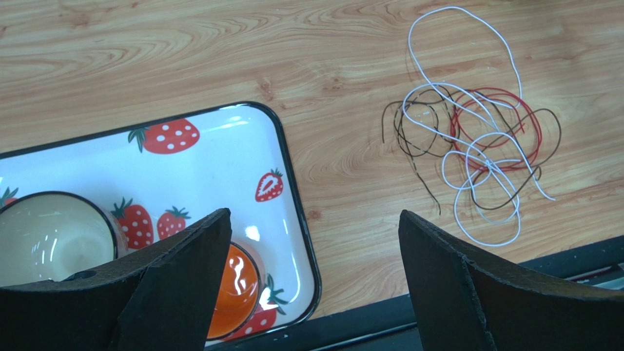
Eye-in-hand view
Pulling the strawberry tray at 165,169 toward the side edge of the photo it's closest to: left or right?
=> Left
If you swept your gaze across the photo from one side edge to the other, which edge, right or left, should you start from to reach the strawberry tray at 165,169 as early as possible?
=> Left
